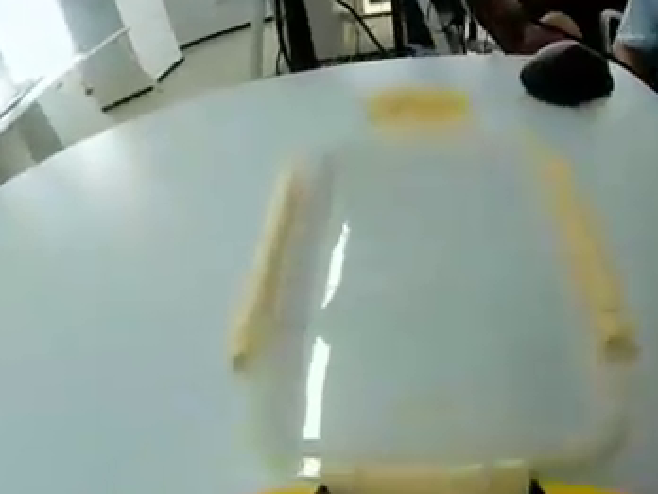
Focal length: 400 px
Is the spot at pixel (307, 173) or the spot at pixel (619, 284) the nearer one? -> spot at pixel (619, 284)
is the spot at pixel (469, 358) behind the spot at pixel (259, 33) depth-wise -> no
Please identify which of the spot at pixel (271, 229) and the spot at pixel (420, 474) is nearest the camera. -> spot at pixel (420, 474)
I need the actual distance from the spot at pixel (307, 173) to the spot at pixel (469, 358), not the on-screen one. In m, please. Roughly is fine. -> 0.15
i need the depth for the spot at pixel (367, 311)
In m, please. Roughly is fine. -> 0.16
Can you estimate how far the spot at pixel (259, 33) is from the spot at pixel (619, 284)? In m, please. Roughly is fine. -> 1.98
